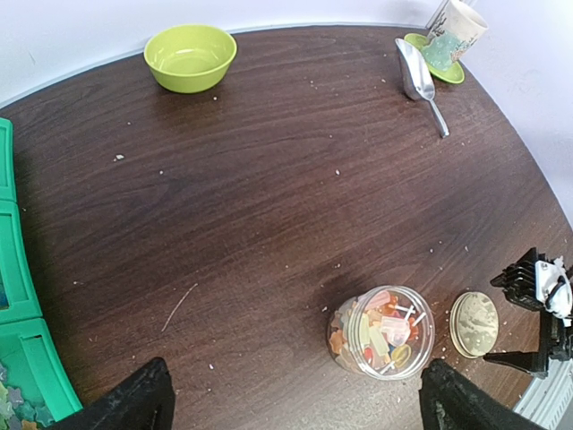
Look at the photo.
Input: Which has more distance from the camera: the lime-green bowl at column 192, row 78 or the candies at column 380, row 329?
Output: lime-green bowl
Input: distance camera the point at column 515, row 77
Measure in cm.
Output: 52.3
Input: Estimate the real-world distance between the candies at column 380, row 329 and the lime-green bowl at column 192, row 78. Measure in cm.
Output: 32.0
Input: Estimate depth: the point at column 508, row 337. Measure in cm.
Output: 33.3
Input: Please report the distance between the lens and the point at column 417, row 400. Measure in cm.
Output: 27.3
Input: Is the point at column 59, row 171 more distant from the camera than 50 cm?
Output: No.
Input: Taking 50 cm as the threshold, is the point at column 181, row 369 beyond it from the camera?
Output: No.
